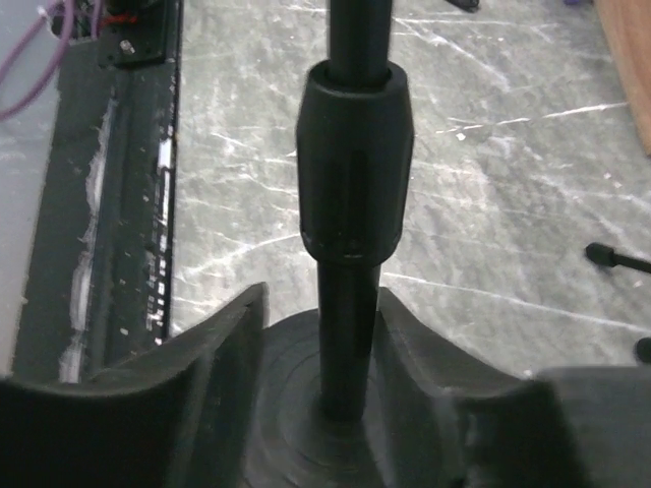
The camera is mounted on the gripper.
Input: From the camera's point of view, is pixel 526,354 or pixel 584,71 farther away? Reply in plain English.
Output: Pixel 584,71 is the farther one.
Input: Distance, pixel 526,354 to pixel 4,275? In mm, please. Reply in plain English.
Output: Roughly 415mm in a straight line.
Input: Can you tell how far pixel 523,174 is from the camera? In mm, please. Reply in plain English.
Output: I'd say 362mm.
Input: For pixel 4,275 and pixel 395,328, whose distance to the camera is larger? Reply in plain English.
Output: That would be pixel 4,275.
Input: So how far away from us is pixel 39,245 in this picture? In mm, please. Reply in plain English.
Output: Maybe 376mm.
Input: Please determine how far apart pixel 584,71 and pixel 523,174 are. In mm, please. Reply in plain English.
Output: About 133mm apart.
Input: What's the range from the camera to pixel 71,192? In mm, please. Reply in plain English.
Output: Estimated at 397mm.
